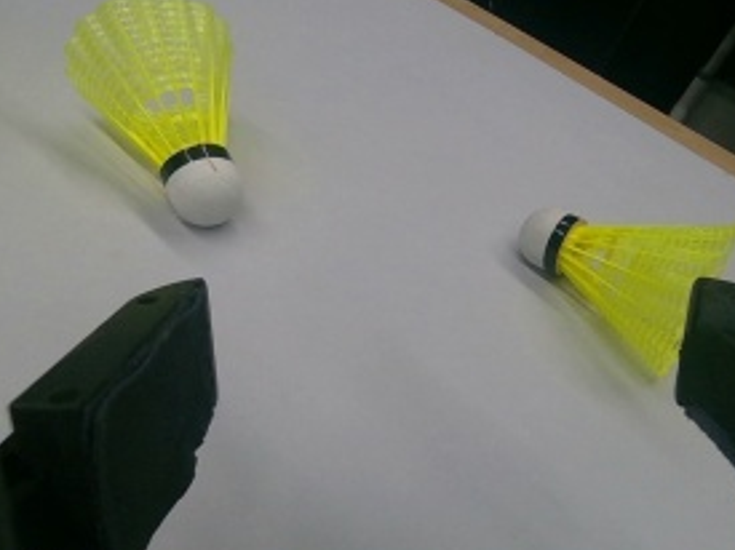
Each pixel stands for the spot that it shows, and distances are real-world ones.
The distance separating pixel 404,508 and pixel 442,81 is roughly 27.8 cm.
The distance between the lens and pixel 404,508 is 16.3 cm.
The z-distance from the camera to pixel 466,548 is 15.9 cm.
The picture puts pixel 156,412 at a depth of 7.5 cm.
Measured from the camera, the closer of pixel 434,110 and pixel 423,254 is pixel 423,254.
